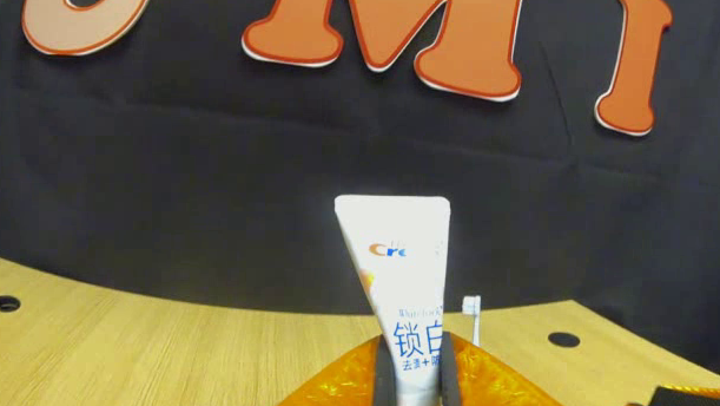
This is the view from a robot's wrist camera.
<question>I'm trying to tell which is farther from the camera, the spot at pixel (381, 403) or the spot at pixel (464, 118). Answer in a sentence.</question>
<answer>Seen from the camera, of the spot at pixel (381, 403) and the spot at pixel (464, 118) the further one is the spot at pixel (464, 118).</answer>
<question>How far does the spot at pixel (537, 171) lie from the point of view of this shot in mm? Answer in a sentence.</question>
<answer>From the lens, the spot at pixel (537, 171) is about 545 millimeters away.</answer>
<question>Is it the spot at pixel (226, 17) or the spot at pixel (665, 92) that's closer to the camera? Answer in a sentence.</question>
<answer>Comparing the spot at pixel (226, 17) and the spot at pixel (665, 92), the smaller distance from the camera belongs to the spot at pixel (226, 17).</answer>
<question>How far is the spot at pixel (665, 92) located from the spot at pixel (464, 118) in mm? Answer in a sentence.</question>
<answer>As the crow flies, the spot at pixel (665, 92) to the spot at pixel (464, 118) is 444 millimeters.</answer>
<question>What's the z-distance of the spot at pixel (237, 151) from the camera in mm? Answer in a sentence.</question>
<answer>The depth of the spot at pixel (237, 151) is 472 millimeters.</answer>
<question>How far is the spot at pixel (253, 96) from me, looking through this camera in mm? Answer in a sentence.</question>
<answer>In camera coordinates, the spot at pixel (253, 96) has a depth of 447 millimeters.</answer>
